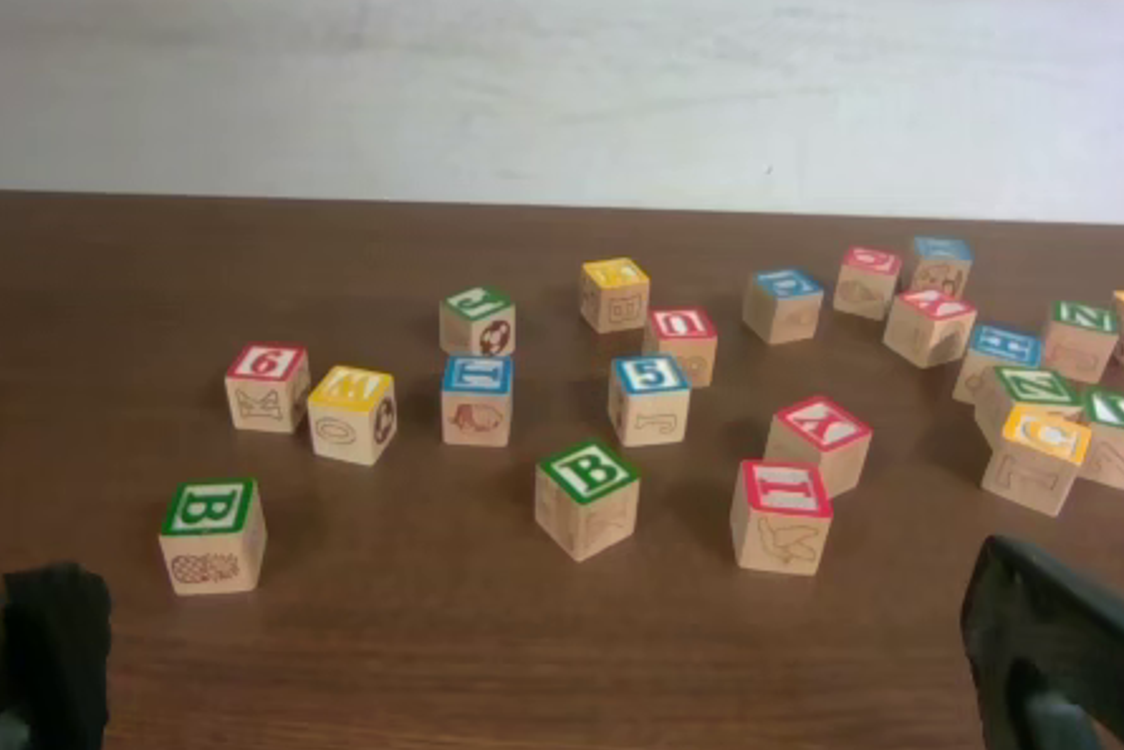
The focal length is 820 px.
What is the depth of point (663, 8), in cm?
54.6
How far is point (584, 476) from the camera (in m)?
0.321
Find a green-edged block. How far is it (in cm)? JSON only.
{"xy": [210, 508], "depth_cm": 30.2}
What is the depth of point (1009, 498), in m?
0.353
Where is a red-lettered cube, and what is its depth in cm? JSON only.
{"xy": [266, 382], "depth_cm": 38.2}
